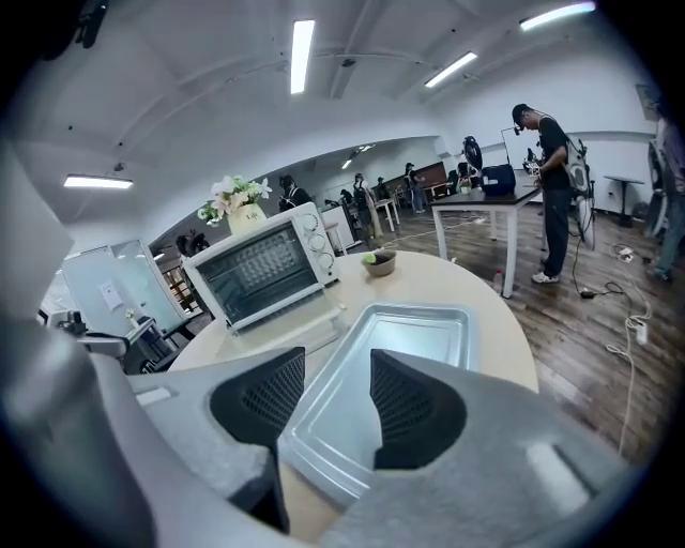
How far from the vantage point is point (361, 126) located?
2.88 m

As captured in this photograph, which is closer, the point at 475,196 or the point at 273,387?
the point at 273,387

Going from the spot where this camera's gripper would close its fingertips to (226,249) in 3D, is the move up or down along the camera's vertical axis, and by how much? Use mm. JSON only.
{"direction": "up", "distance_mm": 112}

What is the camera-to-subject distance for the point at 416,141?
3.72 metres

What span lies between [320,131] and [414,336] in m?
3.94

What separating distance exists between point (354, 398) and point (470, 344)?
0.18 metres

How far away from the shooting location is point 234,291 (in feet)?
1.62

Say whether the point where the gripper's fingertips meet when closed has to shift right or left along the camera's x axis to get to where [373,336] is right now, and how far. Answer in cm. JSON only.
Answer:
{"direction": "right", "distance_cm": 6.9}

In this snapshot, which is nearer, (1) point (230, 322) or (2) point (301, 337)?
(2) point (301, 337)

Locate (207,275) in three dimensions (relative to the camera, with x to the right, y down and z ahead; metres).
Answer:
(-0.408, 0.016, 0.419)

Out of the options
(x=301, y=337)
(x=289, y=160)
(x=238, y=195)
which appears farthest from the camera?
(x=289, y=160)

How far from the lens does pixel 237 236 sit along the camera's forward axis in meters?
0.40

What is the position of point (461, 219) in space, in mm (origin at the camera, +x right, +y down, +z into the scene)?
(2448, -1012, 2700)

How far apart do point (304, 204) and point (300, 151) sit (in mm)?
3316

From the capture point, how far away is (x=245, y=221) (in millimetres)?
467

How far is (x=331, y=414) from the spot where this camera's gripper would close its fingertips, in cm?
15.5

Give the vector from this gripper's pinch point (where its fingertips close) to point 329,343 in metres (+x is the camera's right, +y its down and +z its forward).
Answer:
(-0.013, 0.091, 0.197)

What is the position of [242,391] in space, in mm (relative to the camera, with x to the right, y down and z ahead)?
(-37, 47, 48)

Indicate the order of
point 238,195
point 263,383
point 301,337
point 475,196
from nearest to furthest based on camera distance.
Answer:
1. point 263,383
2. point 301,337
3. point 238,195
4. point 475,196

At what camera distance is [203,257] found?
1.231ft

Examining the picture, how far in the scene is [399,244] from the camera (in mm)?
2717

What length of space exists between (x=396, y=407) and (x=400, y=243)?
293.9 cm

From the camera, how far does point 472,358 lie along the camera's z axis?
159 mm

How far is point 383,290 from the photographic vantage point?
40.7cm

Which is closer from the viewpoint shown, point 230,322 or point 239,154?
point 230,322

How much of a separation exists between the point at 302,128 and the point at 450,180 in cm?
378.0

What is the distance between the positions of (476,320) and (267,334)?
1.548 ft
